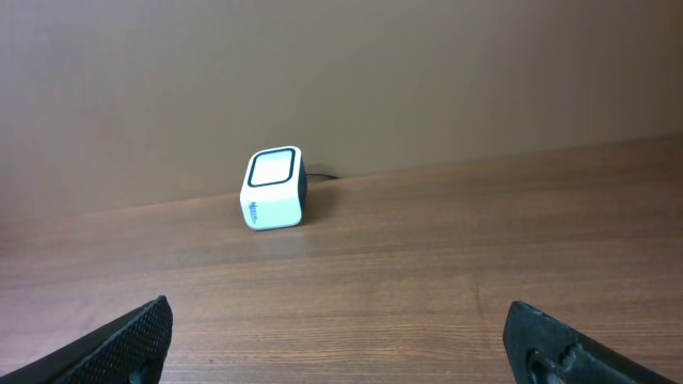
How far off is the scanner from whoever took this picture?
roughly 50.2cm
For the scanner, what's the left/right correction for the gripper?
9.9cm to the left
